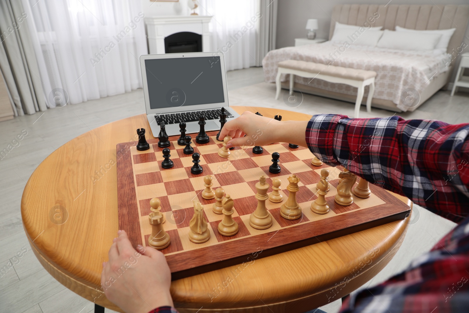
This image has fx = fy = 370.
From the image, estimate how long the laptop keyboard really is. Approximately 0.30m.
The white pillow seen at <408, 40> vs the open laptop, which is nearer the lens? That's the open laptop.
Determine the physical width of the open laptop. 0.33m wide.
